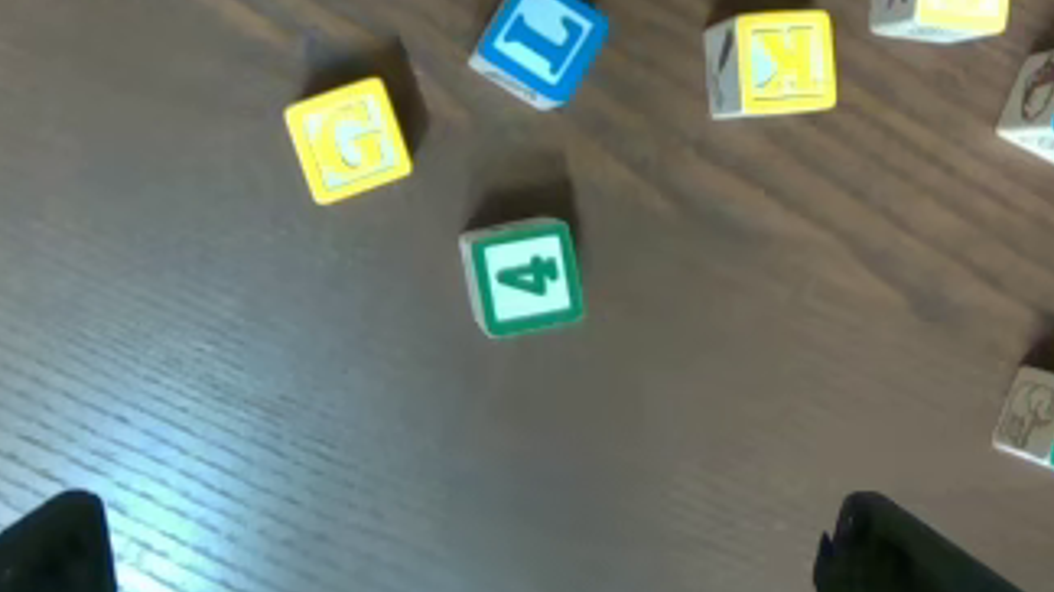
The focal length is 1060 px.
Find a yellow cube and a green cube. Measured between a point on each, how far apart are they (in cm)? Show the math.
Yellow cube: at (346, 144), depth ≈ 30.9 cm
Green cube: at (522, 271), depth ≈ 31.4 cm
Offset in the image plane ≈ 6.4 cm
Depth offset = 31.4 - 30.9 = 0.5 cm
Total distance = √(offset in the image plane² + depth offset²) = √(6.4² + 0.5²) = 6.4 cm
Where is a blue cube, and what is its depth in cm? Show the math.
Position in the image: (541, 37)
Edges: (495, 15), (587, 70)
Span in the image = √((587 - 495)² + (70 - 15)²) = 107 px
Actual span ≈ 3.2 cm
Depth = focal length × actual span / span in the image = 1060 × 3.2 / 107 = 31.7 cm
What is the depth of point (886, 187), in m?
0.357
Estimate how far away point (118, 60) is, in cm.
33.1
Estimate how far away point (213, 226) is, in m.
0.335
